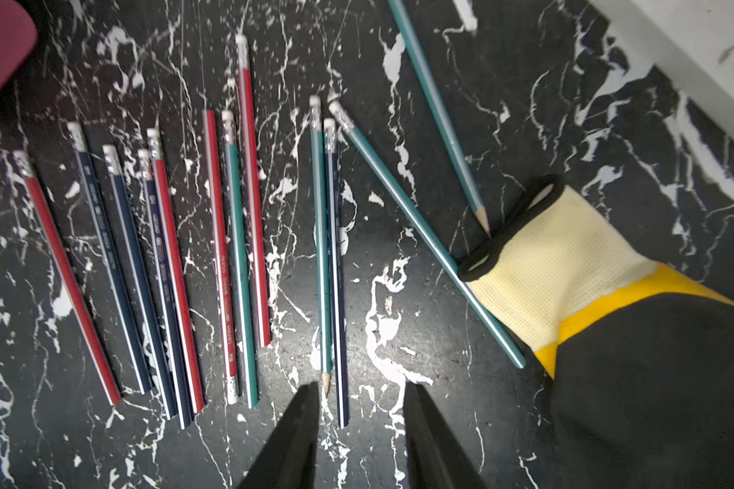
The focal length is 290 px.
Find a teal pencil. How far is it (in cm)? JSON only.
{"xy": [232, 153], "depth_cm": 18.9}
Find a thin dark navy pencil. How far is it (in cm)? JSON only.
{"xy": [85, 164], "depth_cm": 20.5}
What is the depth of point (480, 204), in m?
0.172
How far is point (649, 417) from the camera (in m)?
0.149
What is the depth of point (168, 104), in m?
0.198
